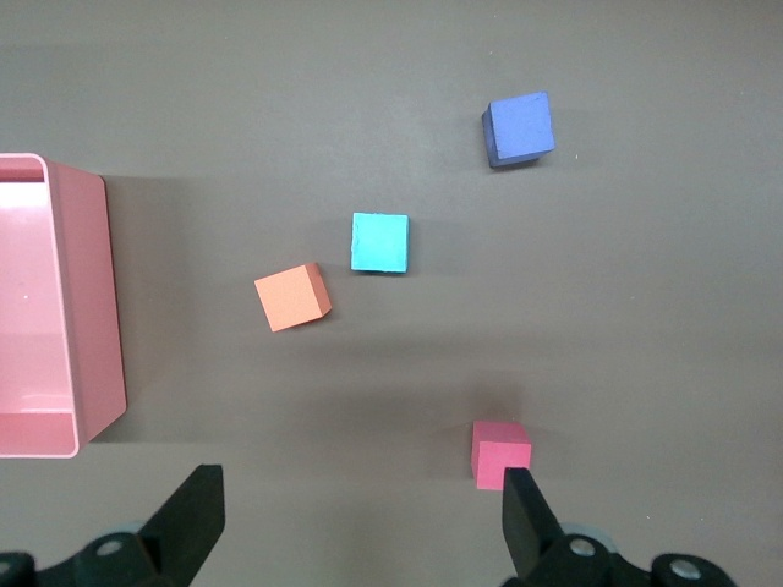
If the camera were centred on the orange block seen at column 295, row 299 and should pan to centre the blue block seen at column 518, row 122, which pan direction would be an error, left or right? left
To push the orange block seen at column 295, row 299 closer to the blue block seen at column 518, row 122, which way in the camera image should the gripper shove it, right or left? right
